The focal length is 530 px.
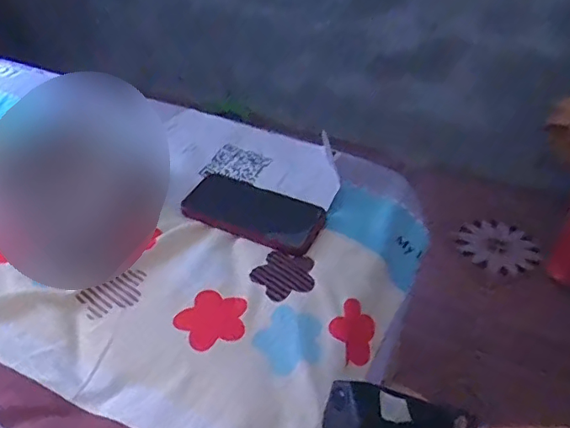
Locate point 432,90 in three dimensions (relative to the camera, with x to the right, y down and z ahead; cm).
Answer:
(33.7, -28.3, 124.7)

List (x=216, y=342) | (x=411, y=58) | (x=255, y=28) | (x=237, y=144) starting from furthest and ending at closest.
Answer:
1. (x=255, y=28)
2. (x=411, y=58)
3. (x=237, y=144)
4. (x=216, y=342)

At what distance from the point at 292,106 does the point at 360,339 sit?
106.2cm

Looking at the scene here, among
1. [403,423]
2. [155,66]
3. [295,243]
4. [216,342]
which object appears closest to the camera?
[403,423]

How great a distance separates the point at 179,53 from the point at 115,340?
111.3 cm

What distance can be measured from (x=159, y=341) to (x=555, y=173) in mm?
1012

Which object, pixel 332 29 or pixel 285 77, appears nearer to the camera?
pixel 332 29

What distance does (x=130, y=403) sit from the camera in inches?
17.76

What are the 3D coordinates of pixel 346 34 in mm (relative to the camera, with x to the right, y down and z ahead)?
(140, -411, 1239)

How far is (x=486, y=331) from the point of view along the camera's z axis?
40.78 inches

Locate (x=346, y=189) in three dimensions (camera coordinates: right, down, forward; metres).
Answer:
(0.073, -0.029, 0.643)

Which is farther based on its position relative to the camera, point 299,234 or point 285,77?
point 285,77

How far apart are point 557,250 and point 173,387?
0.93 m

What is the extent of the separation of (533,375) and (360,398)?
83.7 cm

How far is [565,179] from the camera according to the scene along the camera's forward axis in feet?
3.75

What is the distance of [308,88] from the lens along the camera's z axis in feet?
4.77

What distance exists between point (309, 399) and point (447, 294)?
68.6 centimetres

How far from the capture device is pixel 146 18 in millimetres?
1467

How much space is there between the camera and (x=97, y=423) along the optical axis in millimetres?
436

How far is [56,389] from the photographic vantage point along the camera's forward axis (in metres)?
0.46

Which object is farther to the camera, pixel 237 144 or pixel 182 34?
pixel 182 34

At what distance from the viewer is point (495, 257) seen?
3.859ft

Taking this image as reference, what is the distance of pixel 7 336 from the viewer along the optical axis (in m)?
0.48
